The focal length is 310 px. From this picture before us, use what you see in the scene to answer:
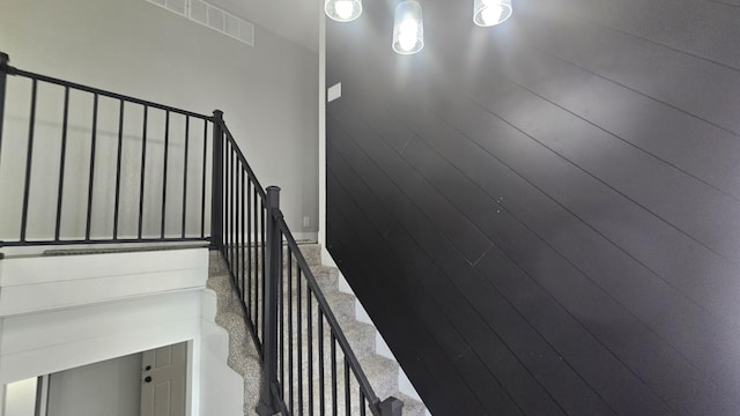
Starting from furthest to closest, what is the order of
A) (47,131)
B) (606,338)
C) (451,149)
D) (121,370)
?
(121,370)
(47,131)
(451,149)
(606,338)

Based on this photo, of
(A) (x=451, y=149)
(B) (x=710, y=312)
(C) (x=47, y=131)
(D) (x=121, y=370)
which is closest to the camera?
(B) (x=710, y=312)

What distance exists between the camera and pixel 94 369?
9.74ft

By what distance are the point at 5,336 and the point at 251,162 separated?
249cm

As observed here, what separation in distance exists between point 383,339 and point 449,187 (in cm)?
119

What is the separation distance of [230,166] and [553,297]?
82.5 inches

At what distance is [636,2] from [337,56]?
2.05m

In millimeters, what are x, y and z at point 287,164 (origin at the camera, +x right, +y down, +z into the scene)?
(-1091, -572, 4145)

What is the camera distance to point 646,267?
132cm

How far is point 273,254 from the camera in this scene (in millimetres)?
1610

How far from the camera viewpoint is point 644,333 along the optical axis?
1.32m

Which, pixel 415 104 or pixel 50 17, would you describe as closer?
pixel 415 104

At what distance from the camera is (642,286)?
133 cm

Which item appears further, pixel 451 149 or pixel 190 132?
pixel 190 132

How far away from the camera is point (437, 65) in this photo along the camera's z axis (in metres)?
2.04

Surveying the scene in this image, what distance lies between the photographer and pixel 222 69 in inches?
140

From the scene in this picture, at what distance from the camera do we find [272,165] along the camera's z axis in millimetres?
3977

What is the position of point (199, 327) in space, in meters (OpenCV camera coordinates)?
(-1.23, 0.86, 2.26)

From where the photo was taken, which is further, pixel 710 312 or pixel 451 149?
pixel 451 149

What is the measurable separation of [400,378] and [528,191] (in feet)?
4.90

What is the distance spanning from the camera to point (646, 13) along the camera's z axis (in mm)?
1329

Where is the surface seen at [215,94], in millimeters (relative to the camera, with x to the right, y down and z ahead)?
(-1713, -1264, 3486)

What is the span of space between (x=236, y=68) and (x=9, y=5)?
1.75 m
